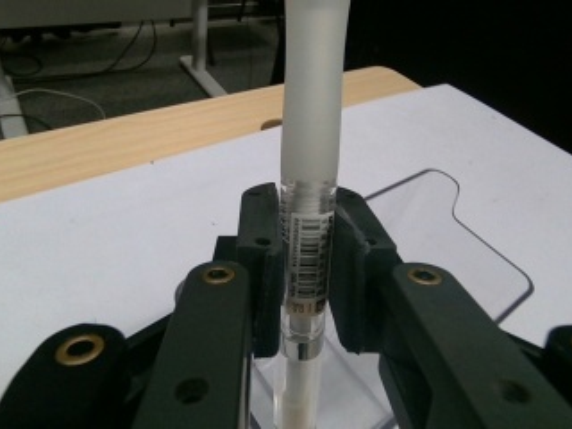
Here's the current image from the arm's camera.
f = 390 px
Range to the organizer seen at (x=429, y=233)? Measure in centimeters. 18.4
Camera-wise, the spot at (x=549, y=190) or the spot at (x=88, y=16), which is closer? spot at (x=549, y=190)
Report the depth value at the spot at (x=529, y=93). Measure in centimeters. 69.0
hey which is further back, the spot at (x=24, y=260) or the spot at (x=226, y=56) spot at (x=226, y=56)
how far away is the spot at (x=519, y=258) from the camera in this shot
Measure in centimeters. 29.6
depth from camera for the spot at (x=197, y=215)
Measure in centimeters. 26.9
